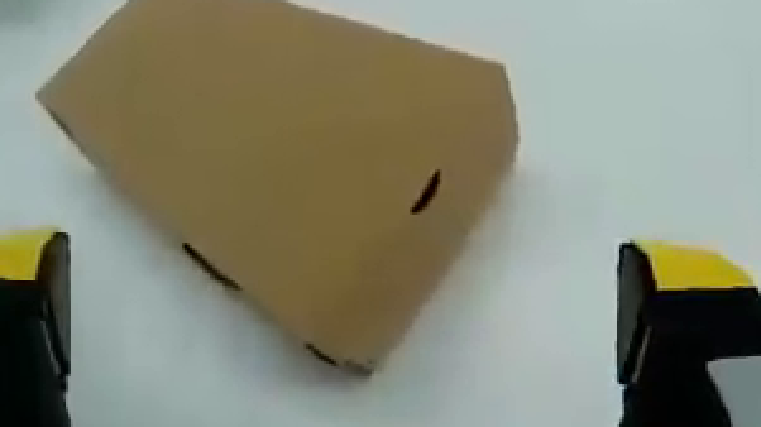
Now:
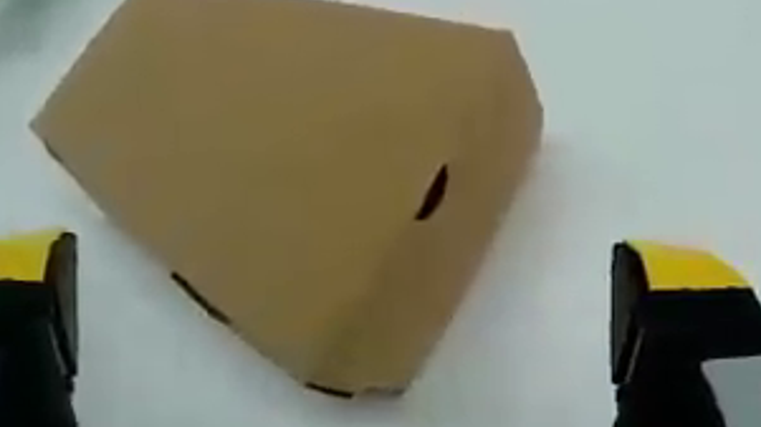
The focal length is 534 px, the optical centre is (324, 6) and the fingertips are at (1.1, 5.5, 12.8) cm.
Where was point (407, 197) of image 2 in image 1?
[403, 193]
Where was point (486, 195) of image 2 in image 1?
[464, 205]
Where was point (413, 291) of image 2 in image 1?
[396, 278]
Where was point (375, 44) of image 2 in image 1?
[383, 61]
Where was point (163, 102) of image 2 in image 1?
[179, 89]
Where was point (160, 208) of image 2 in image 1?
[174, 184]
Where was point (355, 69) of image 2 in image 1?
[363, 81]
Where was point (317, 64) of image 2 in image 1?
[328, 73]
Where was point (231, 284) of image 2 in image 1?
[239, 253]
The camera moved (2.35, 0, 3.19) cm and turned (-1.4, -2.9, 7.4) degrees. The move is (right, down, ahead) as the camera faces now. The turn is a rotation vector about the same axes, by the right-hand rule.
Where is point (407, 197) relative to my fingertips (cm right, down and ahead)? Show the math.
Match in image 1: (403, 193)
Lens distortion: small
Corrected for the turn = (403, 193) rotated by (1.4, 2.9, -7.4) degrees = (453, 167)
Shift in x = 453 − 407 = 46 px
Pixels from centre = 453 − 324 = 129 px
Depth = (focal length × move right − pixels from centre × move ahead) / shift = (534 × 2.35 − 129 × 3.19) / 46 = (1254.9 − 411.51) / 46 = 843.39 / 46 = 18.3 cm
Right of the camera ≈ 3.0 cm
Down from the camera ≈ 6.9 cm
Offset = (right, down, depth) − fingertips = (3.0, 6.9, 18.3) − (1.1, 5.5, 12.8) = (1.9, 1.4, 5.5) cm
Would the fingertips close on that exact spot? no
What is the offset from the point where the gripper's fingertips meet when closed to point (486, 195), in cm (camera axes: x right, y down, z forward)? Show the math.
Match in image 1: (464, 205)
Lens distortion: large, but it has little effect on this depth
Corrected for the turn = (464, 205) rotated by (1.4, 2.9, -7.4) degrees = (516, 172)
Shift in x = 516 − 486 = 30 px
Pixels from centre = 516 − 324 = 192 px
Depth = (focal length × move right − pixels from centre × move ahead) / shift = (534 × 2.35 − 192 × 3.19) / 30 = (1254.9 − 612.48) / 30 = 642.42 / 30 = 21.4 cm
Right of the camera ≈ 7.0 cm
Down from the camera ≈ 8.2 cm
Offset = (right, down, depth) − fingertips = (7.0, 8.2, 21.4) − (1.1, 5.5, 12.8) = (5.9, 2.7, 8.6) cm
Would the fingertips close on that exact spot? no
